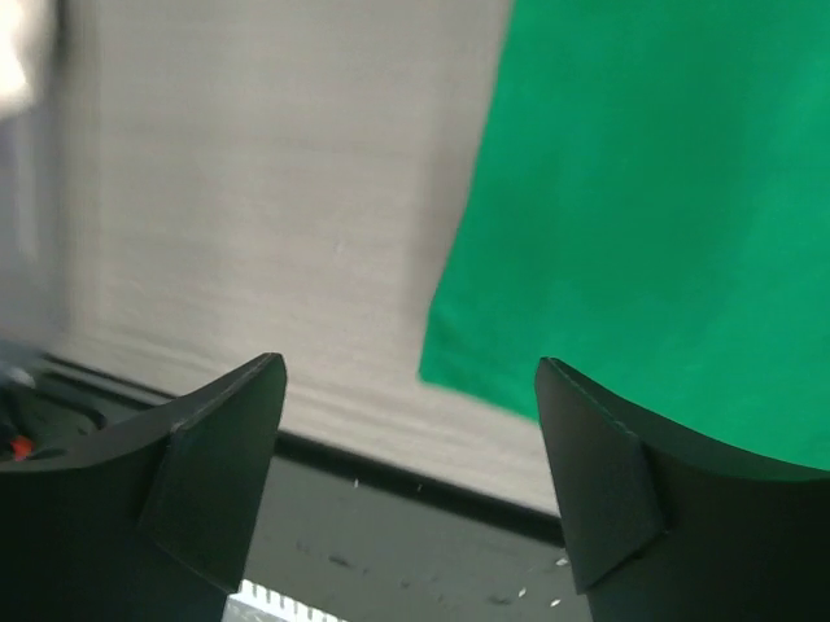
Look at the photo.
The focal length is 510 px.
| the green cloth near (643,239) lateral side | Right. |
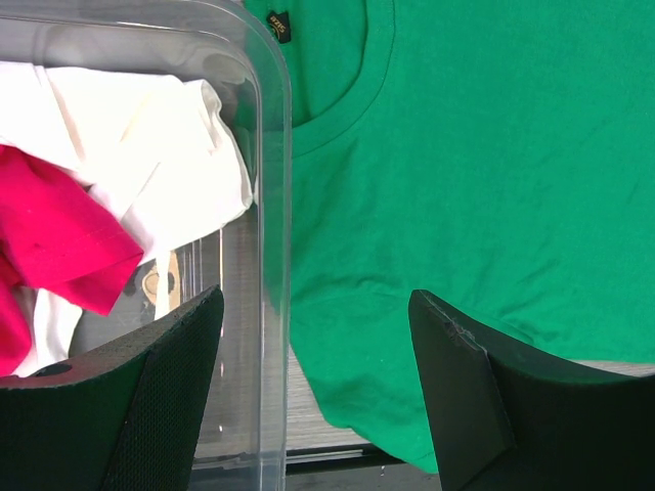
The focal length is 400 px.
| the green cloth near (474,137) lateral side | Right. |
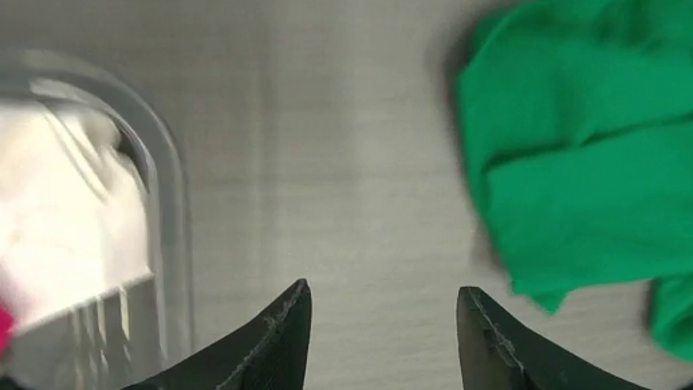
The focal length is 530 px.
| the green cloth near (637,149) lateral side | Right. |
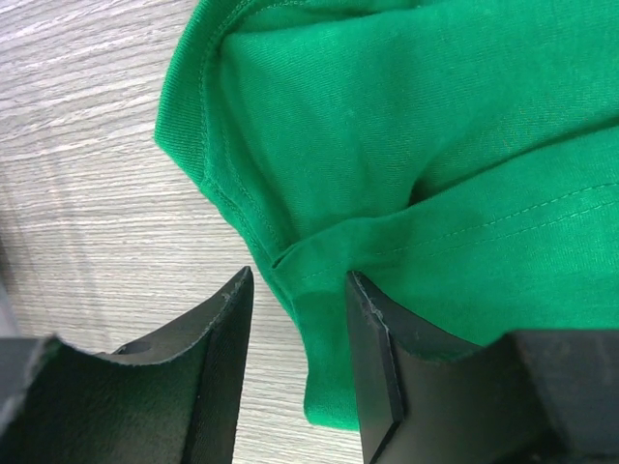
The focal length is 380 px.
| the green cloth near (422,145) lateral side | Right. |
